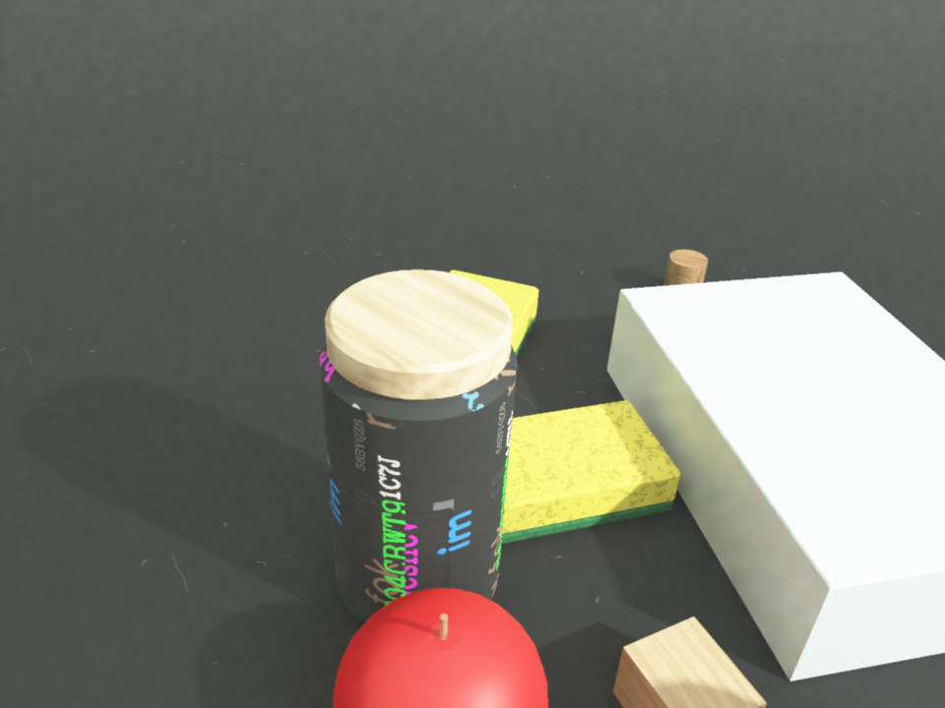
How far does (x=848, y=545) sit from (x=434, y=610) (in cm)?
16.9

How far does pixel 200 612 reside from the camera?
366 millimetres

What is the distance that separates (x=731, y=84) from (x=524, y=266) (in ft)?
1.839

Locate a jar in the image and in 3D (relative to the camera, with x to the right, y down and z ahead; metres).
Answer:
(416, 435), at (-0.019, 0.028, 0.289)

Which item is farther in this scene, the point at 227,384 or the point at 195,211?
the point at 195,211

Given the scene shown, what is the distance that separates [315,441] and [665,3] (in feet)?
3.918

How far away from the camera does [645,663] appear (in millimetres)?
320

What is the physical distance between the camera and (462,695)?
0.873ft

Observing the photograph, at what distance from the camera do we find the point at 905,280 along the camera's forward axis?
640mm

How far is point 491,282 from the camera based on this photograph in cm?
55.7

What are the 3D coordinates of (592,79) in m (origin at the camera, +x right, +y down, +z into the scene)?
(0.147, -0.337, 1.029)

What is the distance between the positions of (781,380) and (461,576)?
19.7 cm

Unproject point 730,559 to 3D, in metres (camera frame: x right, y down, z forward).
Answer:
(0.120, 0.095, 0.390)

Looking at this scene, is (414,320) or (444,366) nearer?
(444,366)

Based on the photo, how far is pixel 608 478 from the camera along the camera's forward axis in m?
0.408

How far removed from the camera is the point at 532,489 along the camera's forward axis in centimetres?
40.0

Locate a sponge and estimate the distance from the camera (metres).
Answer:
(584, 471), 0.411 metres

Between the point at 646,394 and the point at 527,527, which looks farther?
the point at 646,394

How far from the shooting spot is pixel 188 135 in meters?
0.822
